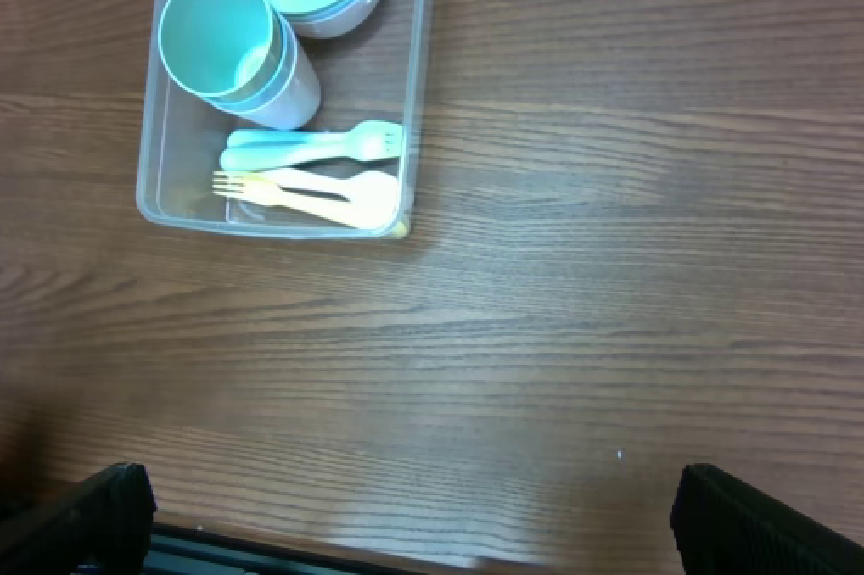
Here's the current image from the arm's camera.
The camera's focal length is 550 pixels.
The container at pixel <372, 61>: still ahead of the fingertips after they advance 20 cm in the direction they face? yes
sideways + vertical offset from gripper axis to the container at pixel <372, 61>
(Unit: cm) Move the gripper 2.9 cm left and 5.8 cm up.
